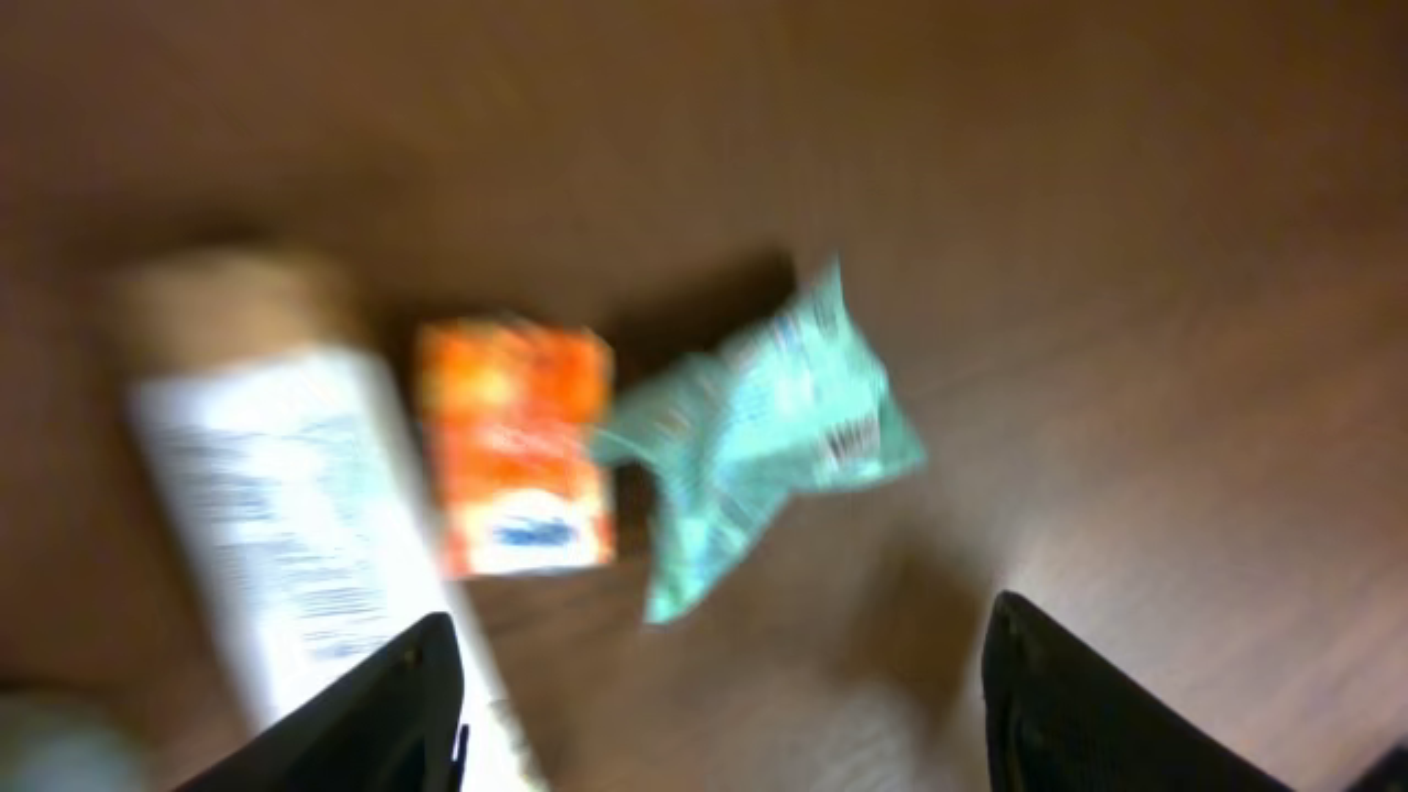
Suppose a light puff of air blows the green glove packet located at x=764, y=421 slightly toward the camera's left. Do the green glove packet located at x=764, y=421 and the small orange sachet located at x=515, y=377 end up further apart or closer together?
Closer together.
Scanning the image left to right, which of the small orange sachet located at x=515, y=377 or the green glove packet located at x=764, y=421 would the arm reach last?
The green glove packet.
